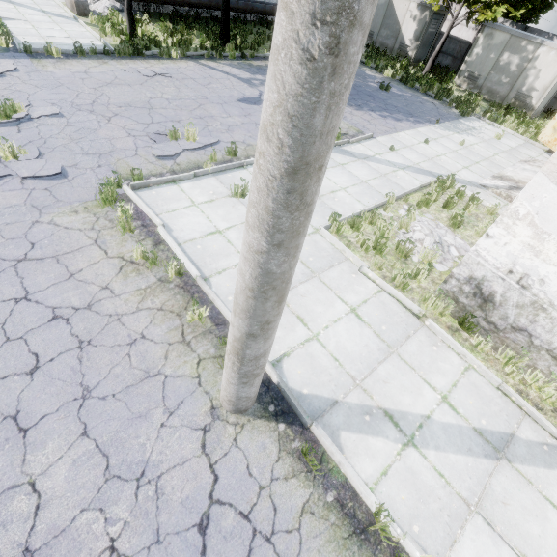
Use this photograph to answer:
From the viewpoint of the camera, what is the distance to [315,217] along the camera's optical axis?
7.48 meters

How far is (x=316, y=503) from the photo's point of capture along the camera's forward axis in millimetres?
3719

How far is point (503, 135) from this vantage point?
1406 cm

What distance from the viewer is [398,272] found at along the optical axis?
6704 millimetres

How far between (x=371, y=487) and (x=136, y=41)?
58.3 feet

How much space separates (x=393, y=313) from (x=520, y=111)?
63.1ft

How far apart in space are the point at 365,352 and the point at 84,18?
19878 millimetres

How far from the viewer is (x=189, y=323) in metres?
4.97

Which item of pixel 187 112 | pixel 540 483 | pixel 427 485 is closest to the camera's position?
pixel 427 485

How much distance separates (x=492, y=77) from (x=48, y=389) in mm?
26074

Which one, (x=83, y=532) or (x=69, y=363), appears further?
(x=69, y=363)

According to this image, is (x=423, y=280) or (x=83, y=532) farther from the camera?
(x=423, y=280)

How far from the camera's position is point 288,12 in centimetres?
117

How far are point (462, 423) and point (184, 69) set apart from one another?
14985mm

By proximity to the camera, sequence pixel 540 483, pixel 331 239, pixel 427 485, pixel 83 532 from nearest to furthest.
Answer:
pixel 83 532 → pixel 427 485 → pixel 540 483 → pixel 331 239

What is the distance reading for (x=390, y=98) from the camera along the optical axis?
15455 millimetres

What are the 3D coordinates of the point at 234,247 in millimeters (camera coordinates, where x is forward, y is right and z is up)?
(6290, -900, 636)

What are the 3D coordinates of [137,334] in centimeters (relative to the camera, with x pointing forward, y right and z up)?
(470, -211, -83)

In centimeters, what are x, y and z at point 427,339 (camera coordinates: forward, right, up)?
(563, 272, -111)

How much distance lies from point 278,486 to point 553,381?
477cm

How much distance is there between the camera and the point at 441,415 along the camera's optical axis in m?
4.72

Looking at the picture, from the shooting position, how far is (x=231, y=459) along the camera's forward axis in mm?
3857

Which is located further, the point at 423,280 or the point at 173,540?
the point at 423,280
